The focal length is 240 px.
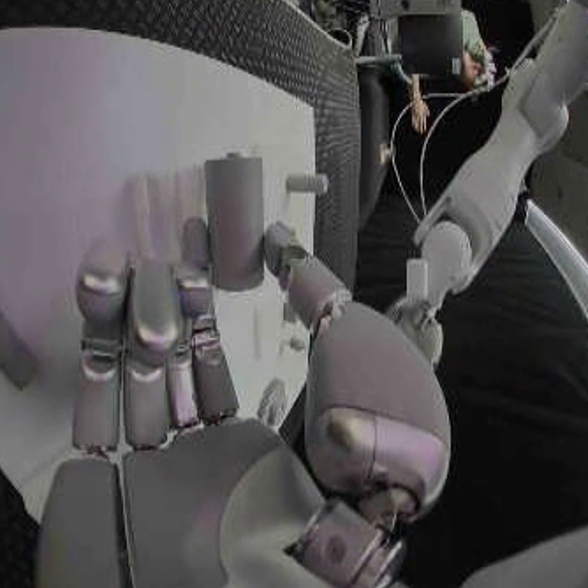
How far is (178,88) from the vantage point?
11.0cm

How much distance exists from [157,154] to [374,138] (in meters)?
1.421

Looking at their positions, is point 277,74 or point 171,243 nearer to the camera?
point 171,243

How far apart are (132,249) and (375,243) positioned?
2.044 meters

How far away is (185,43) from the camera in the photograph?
0.106 meters

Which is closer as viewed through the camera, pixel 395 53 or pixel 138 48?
pixel 138 48

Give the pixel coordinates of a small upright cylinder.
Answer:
[233,220]

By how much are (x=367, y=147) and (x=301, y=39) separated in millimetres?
1177

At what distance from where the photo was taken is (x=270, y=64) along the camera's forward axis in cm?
19.3

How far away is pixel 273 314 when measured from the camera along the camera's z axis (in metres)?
0.269

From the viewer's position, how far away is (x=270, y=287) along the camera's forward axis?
24.8cm

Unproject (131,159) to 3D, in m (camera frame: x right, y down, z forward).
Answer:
(-0.082, -0.057, 0.094)

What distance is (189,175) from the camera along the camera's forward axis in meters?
0.131

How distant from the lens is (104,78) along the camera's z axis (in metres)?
0.070

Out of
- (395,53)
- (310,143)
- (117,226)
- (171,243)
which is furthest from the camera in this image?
(395,53)

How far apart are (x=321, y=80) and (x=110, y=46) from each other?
331mm

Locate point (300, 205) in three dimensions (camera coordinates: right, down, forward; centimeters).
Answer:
(1.0, -8.8, 28.8)

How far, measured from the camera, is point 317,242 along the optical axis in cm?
38.1
